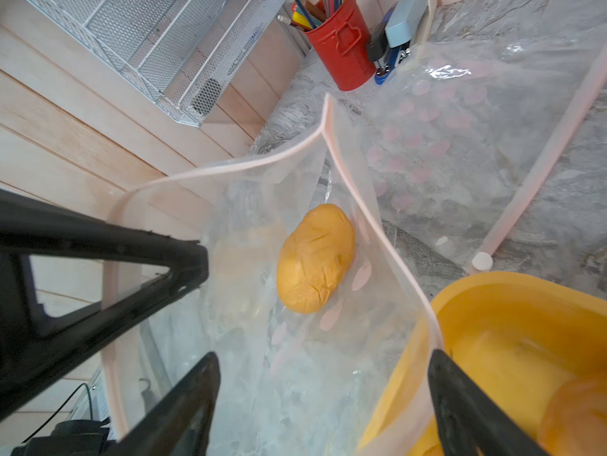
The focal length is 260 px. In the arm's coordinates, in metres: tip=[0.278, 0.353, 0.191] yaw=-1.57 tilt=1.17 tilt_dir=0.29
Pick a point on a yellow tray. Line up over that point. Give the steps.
Yellow tray: pixel (531, 333)
Where the gripper would land: (448, 397)
Error right in the image ≈ 0.070 m
Error up in the image ≈ 0.033 m
Image right, in the arm's axes = (cos(yaw), sin(yaw)) = (cos(-1.57), sin(-1.57)) = (0.001, -1.000)
Image up, in the arm's axes = (-sin(yaw), cos(yaw)) = (1.000, 0.001)
Move = error right × image right + error up × image up = 0.070 × (0.001, -1.000) + 0.033 × (1.000, 0.001) = (0.033, -0.070) m
Goal = tip + move = (0.278, 0.353) + (0.033, -0.070) = (0.311, 0.283) m
Distance to move = √(0.033² + (-0.070)²) = 0.077 m
Lined up to begin with (within 0.02 m)? 0.077 ≥ 0.02, so no
